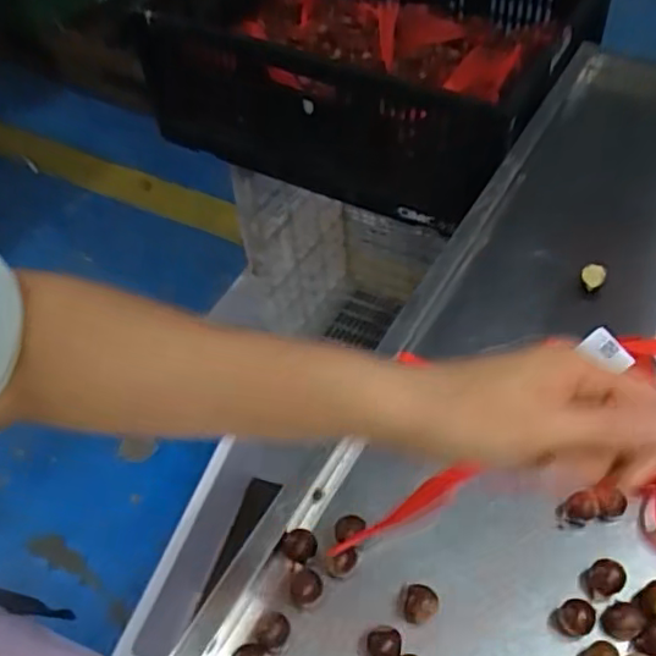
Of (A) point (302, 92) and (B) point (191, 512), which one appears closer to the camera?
(A) point (302, 92)

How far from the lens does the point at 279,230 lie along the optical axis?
1.378m

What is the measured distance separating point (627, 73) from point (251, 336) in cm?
66.1

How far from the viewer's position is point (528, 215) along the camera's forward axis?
93.6cm

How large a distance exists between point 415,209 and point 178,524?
2.610 ft

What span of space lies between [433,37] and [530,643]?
911 millimetres

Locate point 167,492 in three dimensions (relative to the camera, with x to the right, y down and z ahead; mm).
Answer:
(-325, 335, 1426)

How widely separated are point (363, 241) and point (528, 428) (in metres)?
1.337

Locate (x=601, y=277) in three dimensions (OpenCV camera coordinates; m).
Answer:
(0.237, -0.043, 0.616)

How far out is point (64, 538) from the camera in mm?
1380

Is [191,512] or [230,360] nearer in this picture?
[230,360]

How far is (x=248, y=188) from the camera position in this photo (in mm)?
1225

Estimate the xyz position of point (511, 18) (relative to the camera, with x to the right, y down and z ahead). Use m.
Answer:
(0.287, -0.482, 1.143)

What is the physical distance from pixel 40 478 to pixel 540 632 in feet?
4.124

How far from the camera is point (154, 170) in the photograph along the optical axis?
1.966 metres

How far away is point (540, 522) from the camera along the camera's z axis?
49.3 cm

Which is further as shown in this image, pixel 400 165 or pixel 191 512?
pixel 191 512

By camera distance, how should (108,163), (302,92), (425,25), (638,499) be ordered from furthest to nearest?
(108,163)
(425,25)
(302,92)
(638,499)

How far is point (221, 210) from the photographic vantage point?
6.166 feet

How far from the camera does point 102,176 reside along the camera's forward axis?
2.027 m

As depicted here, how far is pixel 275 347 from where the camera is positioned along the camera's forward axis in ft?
1.085

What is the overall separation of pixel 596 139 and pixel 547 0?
35.1 cm

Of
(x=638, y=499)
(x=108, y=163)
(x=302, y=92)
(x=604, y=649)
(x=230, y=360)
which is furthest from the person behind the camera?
(x=108, y=163)
